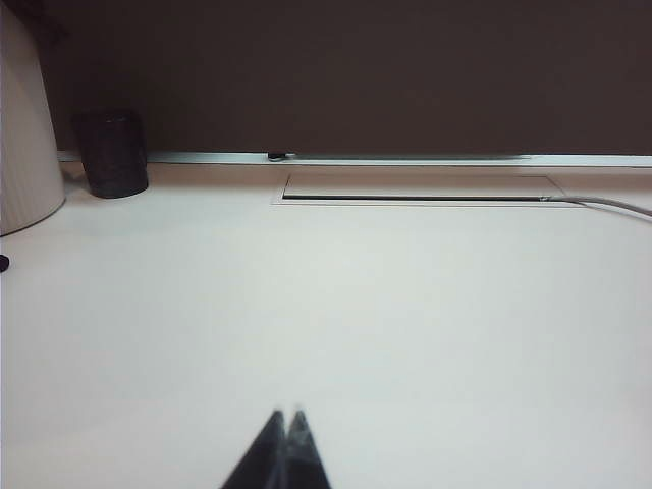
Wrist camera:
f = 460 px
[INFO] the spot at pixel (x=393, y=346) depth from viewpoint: 35.4 cm.
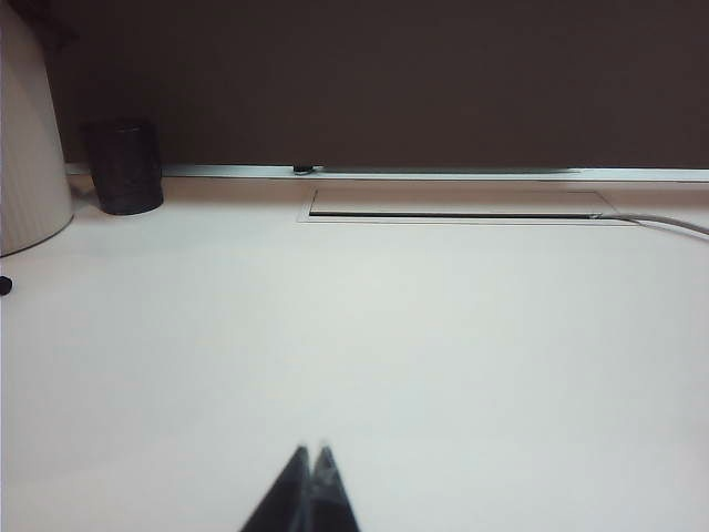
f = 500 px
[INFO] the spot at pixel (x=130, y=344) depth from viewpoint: 38.5 cm.
